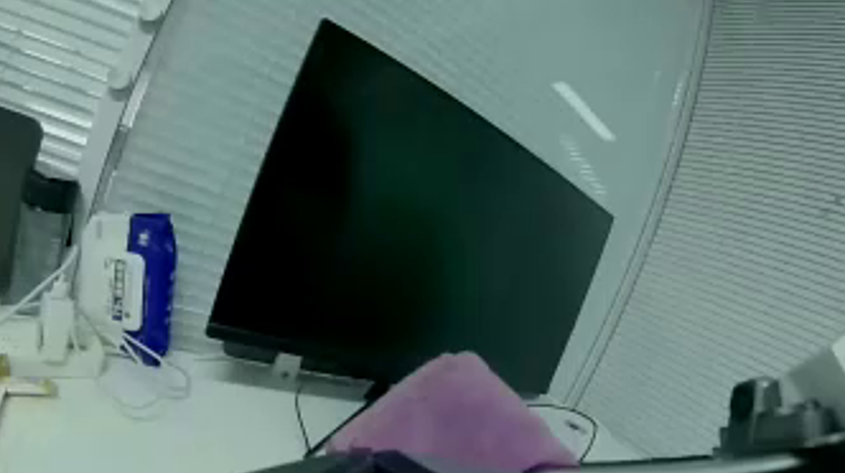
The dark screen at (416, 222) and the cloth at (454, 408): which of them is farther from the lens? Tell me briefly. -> The dark screen is deeper.
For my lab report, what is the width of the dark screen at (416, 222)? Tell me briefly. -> I'd put it at 379 millimetres.
